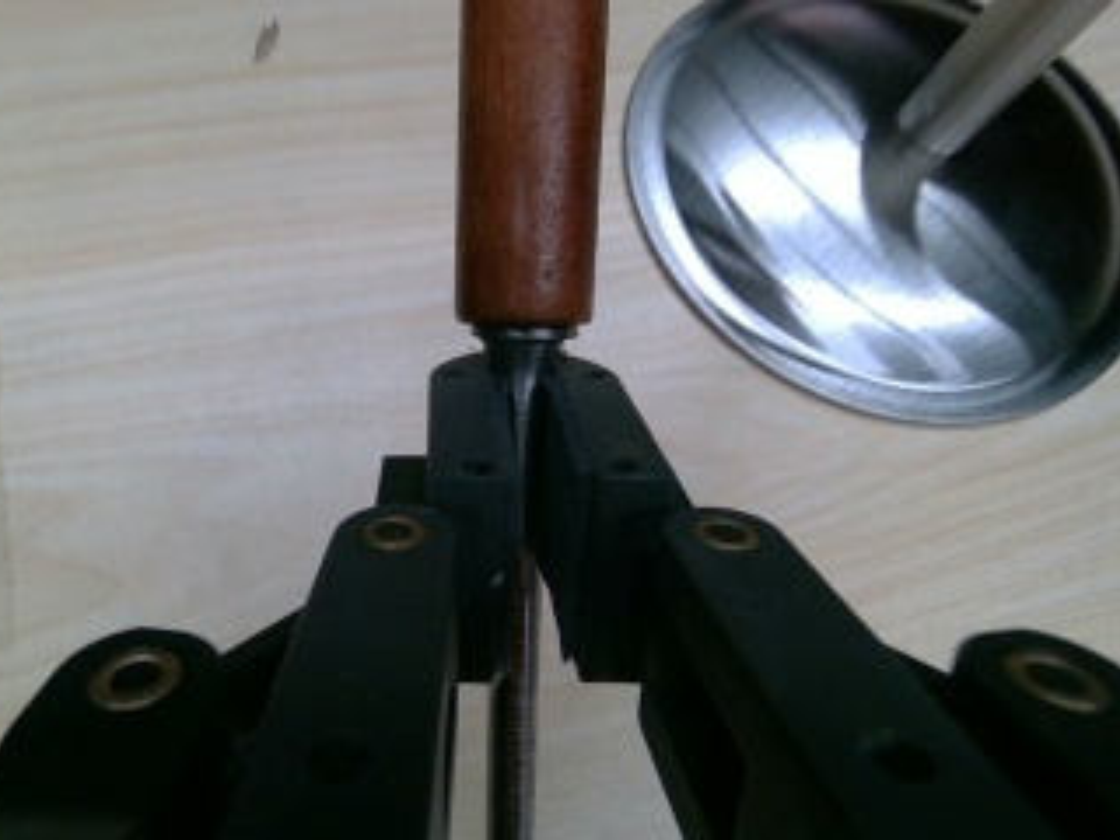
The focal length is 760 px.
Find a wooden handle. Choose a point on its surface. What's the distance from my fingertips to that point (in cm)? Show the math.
Where the fingertips would meet: at (530, 471), depth: about 11.4 cm
Wooden handle: at (530, 40), depth: about 9.0 cm
Ahead = object depth - fingertip depth = 9.0 - 11.4 = -2.4 cm
Right of the fingertips: about -0.2 cm
Down from the fingertips: about -5.3 cm
Straight-line distance = sqrt(ahead^2 + right^2 + down^2) = sqrt((-2.4)^2 + (-0.2)^2 + (-5.3)^2) = 5.8 cm
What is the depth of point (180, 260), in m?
0.194
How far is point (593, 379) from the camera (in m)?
0.102
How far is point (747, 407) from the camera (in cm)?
18.9
